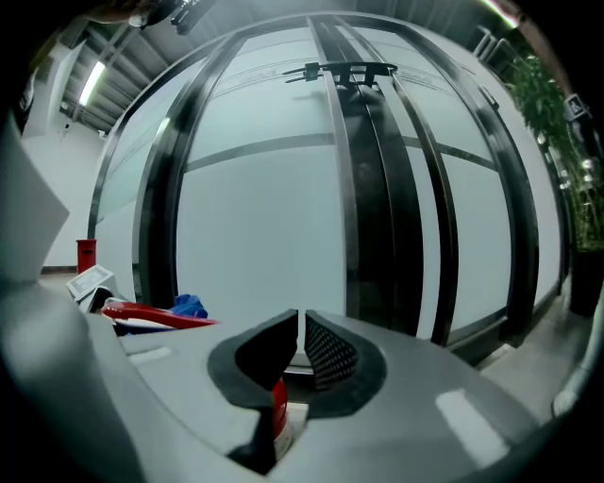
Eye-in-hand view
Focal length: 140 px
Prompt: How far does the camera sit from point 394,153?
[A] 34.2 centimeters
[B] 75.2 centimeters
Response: [A]

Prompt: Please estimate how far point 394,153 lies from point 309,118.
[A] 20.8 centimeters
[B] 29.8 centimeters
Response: [B]

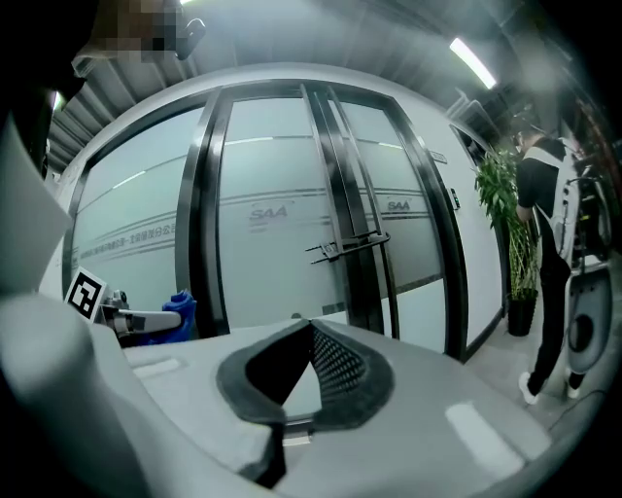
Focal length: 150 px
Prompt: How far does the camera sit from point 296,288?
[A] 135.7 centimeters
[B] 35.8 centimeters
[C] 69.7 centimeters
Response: [C]

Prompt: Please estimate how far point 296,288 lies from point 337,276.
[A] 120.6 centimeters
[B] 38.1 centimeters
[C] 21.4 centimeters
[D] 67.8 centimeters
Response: [C]

